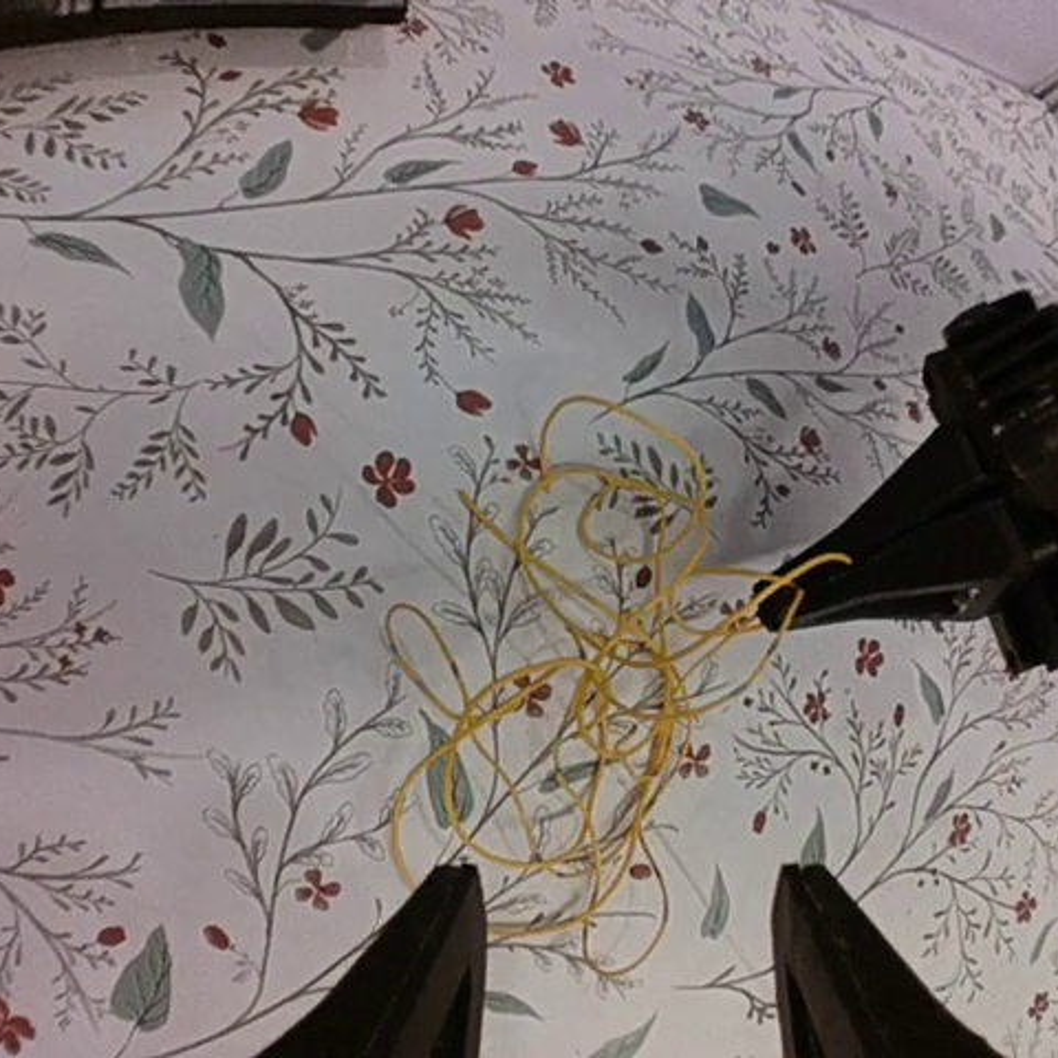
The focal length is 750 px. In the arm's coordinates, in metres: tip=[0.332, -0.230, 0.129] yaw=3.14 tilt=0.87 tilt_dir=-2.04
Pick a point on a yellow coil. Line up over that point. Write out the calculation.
Yellow coil: pixel (638, 739)
Spot straight below the gripper: (424, 815)
Gap right in the image ~ 0.069 m
Gap up in the image ~ 0.025 m
Image right, in the arm's axes = (cos(yaw), sin(yaw)) = (cos(3.14), sin(3.14)) = (-1.000, 0.002)
Image up, in the arm's axes = (-sin(yaw), cos(yaw)) = (-0.002, -1.000)
Move = gap right * image right + gap up * image up = 0.069 * (-1.000, 0.002) + 0.025 * (-0.002, -1.000) = (-0.069, -0.025) m
New position = tip + move = (0.332, -0.230) + (-0.069, -0.025) = (0.263, -0.255) m
Distance to move = sqrt((-0.069)**2 + (-0.025)**2) = 0.073 m
Already lined up (within 0.02 m)? 0.073 >= 0.02, so no
